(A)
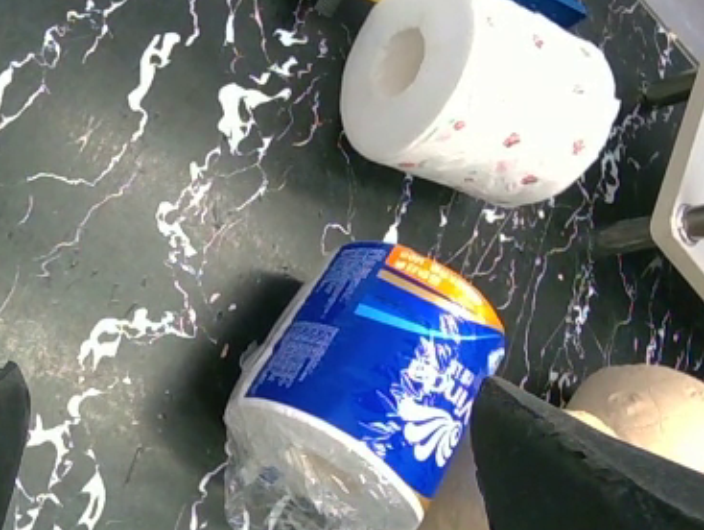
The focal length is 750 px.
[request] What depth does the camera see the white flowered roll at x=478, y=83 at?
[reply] 390 millimeters.
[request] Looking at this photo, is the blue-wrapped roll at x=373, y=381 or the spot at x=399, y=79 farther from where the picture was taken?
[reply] The spot at x=399, y=79.
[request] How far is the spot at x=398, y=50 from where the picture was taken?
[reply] 431 millimeters.
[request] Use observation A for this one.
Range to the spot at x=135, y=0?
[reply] 383 millimeters.
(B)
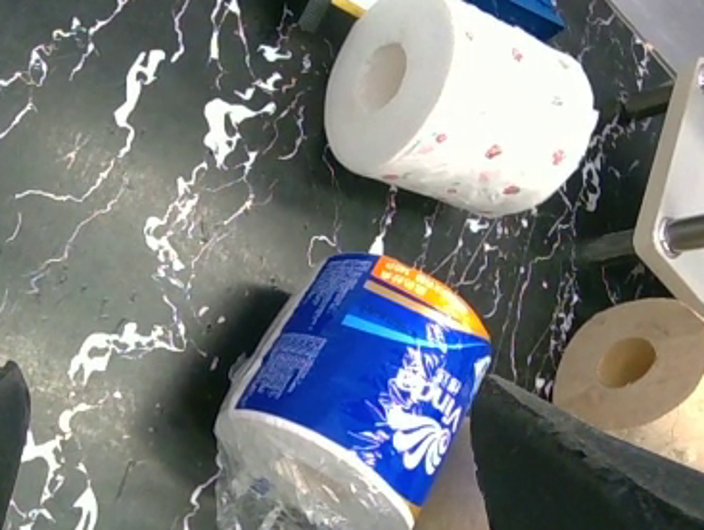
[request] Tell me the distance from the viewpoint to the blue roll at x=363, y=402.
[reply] 327 millimeters.
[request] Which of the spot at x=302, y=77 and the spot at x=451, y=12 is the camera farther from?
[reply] The spot at x=302, y=77.
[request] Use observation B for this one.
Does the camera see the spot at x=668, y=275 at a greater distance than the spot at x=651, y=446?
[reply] Yes.
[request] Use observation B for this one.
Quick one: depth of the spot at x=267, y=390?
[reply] 335 millimeters.
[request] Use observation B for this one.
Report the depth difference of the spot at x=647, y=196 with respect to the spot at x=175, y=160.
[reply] 189 millimeters.
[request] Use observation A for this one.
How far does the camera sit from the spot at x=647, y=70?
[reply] 692 millimeters.
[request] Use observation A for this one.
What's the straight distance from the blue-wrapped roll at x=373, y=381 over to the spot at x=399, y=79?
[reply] 185 millimeters.
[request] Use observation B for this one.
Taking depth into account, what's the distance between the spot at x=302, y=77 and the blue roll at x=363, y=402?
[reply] 221 millimeters.
